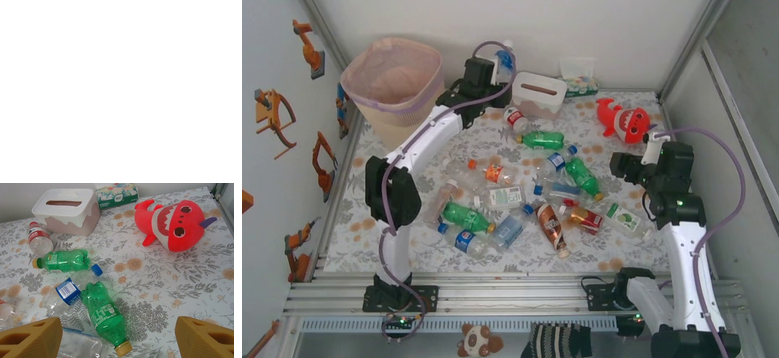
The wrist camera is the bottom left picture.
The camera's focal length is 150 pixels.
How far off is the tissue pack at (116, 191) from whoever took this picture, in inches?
The tissue pack at (116, 191) sits about 18.7 inches away.

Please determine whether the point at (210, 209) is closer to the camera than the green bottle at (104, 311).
No

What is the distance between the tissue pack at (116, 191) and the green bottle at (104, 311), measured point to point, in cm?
Straight line: 38.6 centimetres.

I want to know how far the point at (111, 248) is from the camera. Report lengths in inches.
Maybe 17.4 inches.

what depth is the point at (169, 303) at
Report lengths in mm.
330 millimetres, roughly.

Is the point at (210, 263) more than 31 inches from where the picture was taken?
No

